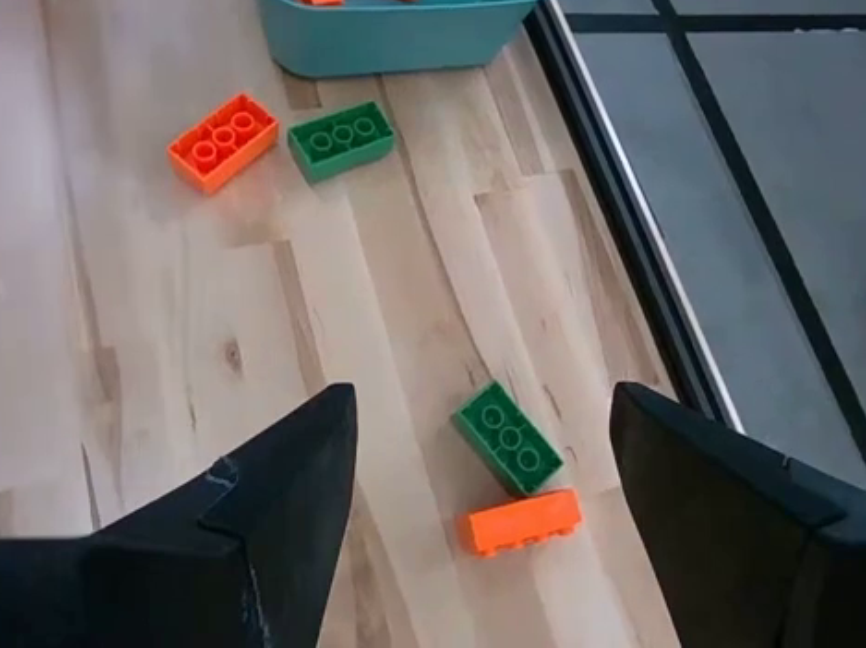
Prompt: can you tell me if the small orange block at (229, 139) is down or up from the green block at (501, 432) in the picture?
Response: Up

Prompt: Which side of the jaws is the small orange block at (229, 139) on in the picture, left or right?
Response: Left

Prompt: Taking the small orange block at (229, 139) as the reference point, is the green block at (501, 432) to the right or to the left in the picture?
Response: Right

